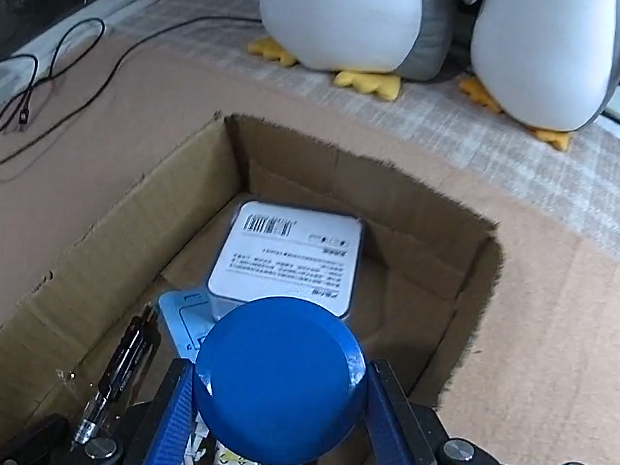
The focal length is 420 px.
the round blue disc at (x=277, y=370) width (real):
1.9 inches.
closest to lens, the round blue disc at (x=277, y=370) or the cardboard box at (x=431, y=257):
The round blue disc.
